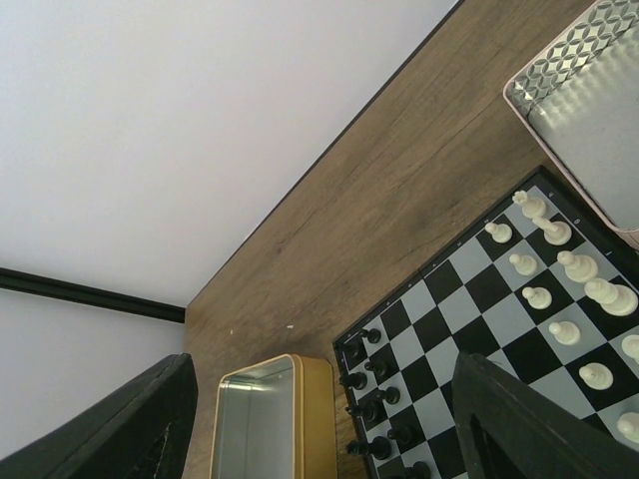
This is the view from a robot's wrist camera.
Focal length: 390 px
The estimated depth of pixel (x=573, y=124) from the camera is 32.1 cm.
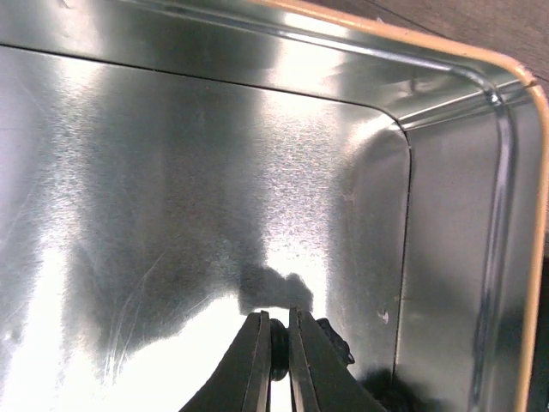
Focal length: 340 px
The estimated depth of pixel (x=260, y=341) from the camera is 7.7 cm.
